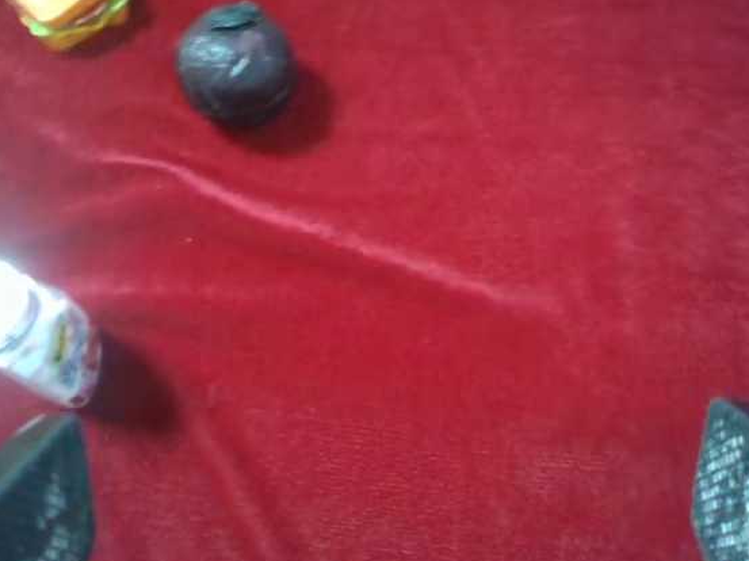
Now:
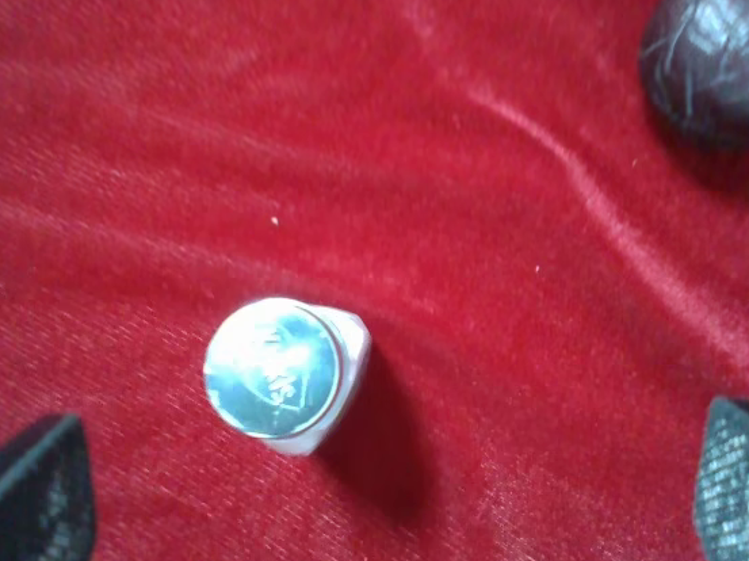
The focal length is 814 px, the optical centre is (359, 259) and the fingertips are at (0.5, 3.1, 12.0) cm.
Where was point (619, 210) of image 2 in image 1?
[223, 186]
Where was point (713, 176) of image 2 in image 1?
[268, 146]
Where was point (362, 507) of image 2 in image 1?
[133, 433]
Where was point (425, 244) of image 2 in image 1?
[111, 255]
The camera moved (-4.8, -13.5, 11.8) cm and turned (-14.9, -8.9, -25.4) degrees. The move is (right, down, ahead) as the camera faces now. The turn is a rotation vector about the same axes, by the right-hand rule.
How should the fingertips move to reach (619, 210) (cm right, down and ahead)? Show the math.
In image 1: (223, 186)
Lens distortion: small
Corrected for the turn = (223, 186) rotated by (14.9, 8.9, 25.4) degrees = (438, -56)
Disparity in y = -56 - 210 = -266 px
Pixels from centre = -56 - 259 = -315 px
Depth = (focal length * move down - pixels from centre * move ahead) / disparity = (814 * (-13.5) - (-315) * 11.8) / (-266) = (-10989 - (-3717)) / (-266) = -7272 / (-266) = 27.3 cm
Right of the camera = (x - centre x) * depth / focal length = (619 - 359) * 27.3 / 814 = 8.7 cm
Down from the camera = (y - centre y) * depth / focal length = (210 - 259) * 27.3 / 814 = -1.6 cm
From the fingertips = (right, down, depth) - fingertips = (8.7, -1.6, 27.3) - (0.5, 3.1, 12.0) = (8.2, -4.7, 15.3) cm
Is that point where the fingertips would close? no
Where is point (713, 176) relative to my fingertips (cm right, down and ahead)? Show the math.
In image 1: (268, 146)
Lens distortion: small
Corrected for the turn = (268, 146) rotated by (14.9, 8.9, 25.4) degrees = (500, -79)
Disparity in y = -79 - 176 = -255 px
Pixels from centre = -79 - 259 = -338 px
Depth = (focal length * move down - pixels from centre * move ahead) / disparity = (814 * (-13.5) - (-338) * 11.8) / (-255) = (-10989 - (-3988.4)) / (-255) = -7000.6 / (-255) = 27.5 cm
Right of the camera ≈ 11.8 cm
Down from the camera ≈ -2.8 cm
From the fingertips = (right, down, depth) - fingertips = (11.8, -2.8, 27.5) - (0.5, 3.1, 12.0) = (11.3, -5.9, 15.5) cm
Is that point where the fingertips would close? no
